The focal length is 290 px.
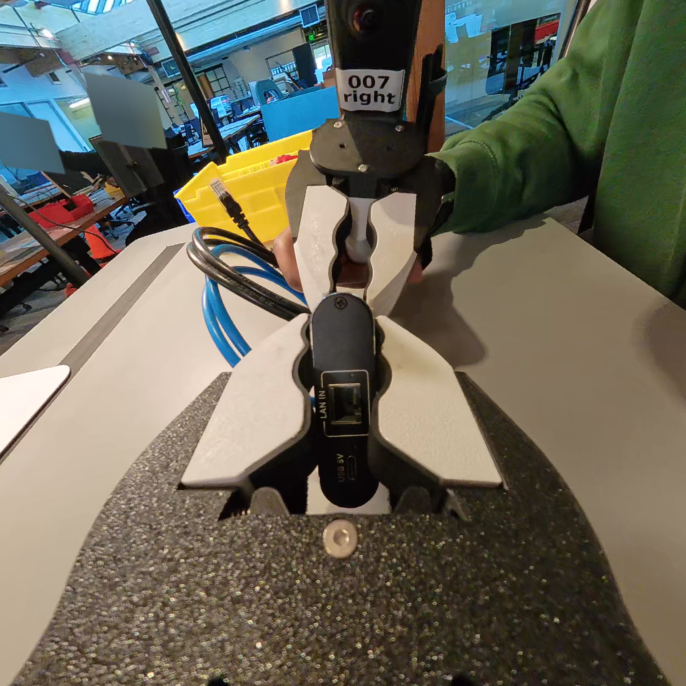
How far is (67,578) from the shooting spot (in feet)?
0.572

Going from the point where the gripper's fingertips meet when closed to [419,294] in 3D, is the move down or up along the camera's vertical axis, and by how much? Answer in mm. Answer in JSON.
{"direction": "up", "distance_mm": 38}

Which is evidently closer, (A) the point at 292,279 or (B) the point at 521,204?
(A) the point at 292,279

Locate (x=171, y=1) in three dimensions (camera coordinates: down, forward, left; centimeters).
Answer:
(-514.1, 433.9, 258.3)

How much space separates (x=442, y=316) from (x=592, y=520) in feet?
0.542

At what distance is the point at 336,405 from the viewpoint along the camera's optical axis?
0.096 meters

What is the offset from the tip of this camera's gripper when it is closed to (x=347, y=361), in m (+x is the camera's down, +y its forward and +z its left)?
(0.016, -0.048, -0.002)

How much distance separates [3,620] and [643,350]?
1.387ft

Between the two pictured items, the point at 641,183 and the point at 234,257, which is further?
the point at 234,257

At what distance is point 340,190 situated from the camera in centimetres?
18.4

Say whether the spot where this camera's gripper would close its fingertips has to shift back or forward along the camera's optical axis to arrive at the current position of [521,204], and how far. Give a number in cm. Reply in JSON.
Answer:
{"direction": "forward", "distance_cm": 17.0}

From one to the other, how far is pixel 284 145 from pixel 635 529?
0.672 m

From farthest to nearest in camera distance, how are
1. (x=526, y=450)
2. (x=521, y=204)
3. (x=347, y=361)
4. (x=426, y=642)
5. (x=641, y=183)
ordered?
(x=521, y=204)
(x=641, y=183)
(x=347, y=361)
(x=526, y=450)
(x=426, y=642)

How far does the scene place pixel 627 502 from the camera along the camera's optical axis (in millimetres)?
137

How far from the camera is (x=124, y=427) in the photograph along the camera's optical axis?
10.04 inches

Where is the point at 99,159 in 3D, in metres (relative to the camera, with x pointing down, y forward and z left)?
(-1.311, 2.053, 1.739)

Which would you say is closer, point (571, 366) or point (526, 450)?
point (526, 450)

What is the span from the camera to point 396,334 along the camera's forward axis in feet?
0.368

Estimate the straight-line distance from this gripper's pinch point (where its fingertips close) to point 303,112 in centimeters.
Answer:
93.5

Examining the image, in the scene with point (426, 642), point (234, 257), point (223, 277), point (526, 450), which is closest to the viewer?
point (426, 642)

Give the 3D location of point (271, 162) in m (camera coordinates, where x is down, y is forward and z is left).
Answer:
(-0.301, 0.479, 0.119)

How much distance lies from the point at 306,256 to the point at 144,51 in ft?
24.732

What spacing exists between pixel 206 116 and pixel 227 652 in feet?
5.658

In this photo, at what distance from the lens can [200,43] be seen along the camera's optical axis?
471.3 centimetres

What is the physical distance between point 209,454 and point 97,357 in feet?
1.283

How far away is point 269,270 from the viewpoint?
216 millimetres

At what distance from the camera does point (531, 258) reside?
0.925ft
